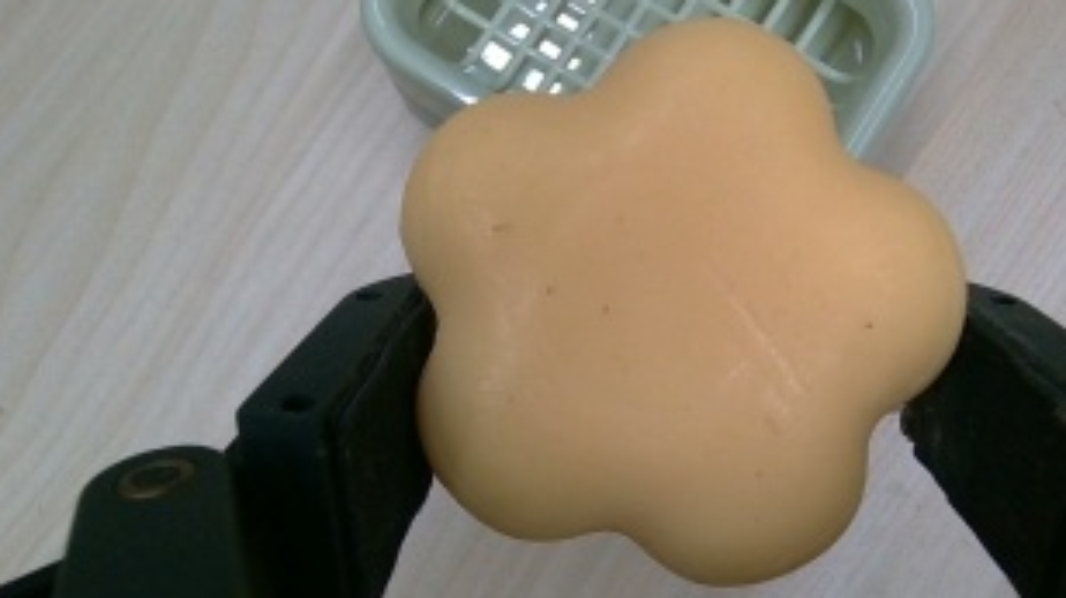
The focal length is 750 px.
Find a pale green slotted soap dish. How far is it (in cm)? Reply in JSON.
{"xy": [510, 1], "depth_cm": 19.3}
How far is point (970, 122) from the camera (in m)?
0.20
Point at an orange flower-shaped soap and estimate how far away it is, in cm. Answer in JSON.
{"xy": [693, 285], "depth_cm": 7.8}
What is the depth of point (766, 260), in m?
0.08
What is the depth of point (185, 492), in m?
0.07
